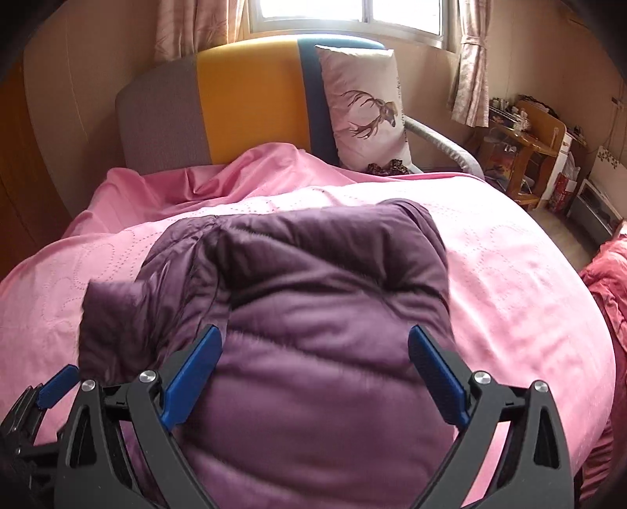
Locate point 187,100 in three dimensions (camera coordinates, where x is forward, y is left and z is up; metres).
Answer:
(1.069, 0.745, 0.965)

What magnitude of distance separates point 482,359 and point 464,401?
193mm

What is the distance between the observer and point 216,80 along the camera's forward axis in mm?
1030

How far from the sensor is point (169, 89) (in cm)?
97.7

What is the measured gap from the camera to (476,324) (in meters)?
0.218

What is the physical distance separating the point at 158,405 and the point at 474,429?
0.312 ft

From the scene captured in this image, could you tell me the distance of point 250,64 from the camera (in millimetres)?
1004

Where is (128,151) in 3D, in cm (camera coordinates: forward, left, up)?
(113.8, 121.8, 72.8)

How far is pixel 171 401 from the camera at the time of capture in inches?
2.40

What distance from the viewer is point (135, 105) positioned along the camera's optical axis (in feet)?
3.132

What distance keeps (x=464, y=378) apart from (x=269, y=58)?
1.552 m

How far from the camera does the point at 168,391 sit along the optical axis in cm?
6.2

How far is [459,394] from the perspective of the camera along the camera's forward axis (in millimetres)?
63

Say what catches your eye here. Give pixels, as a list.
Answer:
- pink bedspread [509, 282]
- wooden desk [525, 137]
- purple quilted puffer jacket [313, 313]
- deer-print pillow [364, 105]
- red blanket [607, 282]
